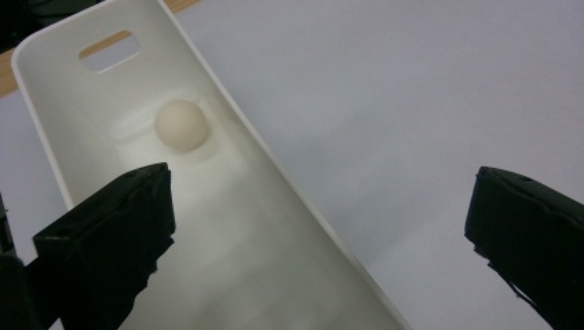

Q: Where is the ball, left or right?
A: Left.
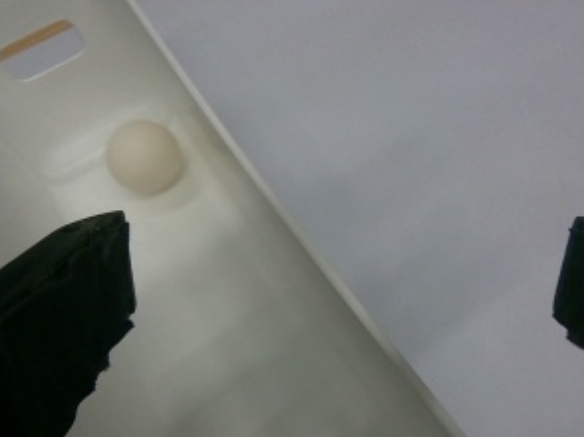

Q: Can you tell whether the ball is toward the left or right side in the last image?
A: Left.
